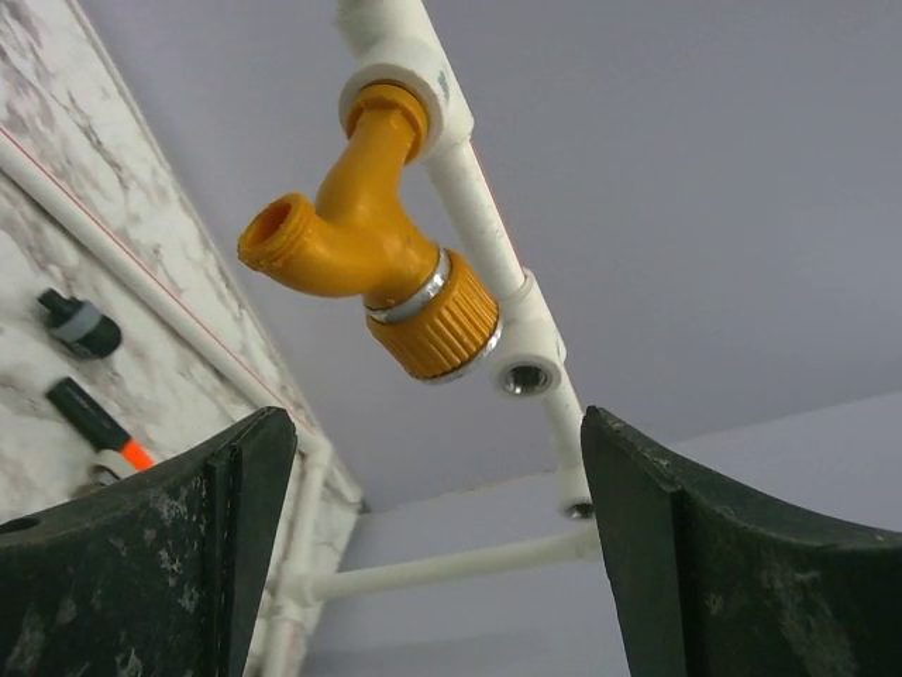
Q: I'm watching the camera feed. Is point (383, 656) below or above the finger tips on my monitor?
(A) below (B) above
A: A
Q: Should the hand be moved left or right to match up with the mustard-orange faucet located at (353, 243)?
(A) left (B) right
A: A
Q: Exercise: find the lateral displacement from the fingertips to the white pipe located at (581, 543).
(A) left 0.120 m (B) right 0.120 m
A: B
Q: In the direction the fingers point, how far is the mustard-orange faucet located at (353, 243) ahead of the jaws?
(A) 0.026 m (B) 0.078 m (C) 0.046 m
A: A
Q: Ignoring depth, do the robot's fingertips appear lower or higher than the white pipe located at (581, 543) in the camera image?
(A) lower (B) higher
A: B
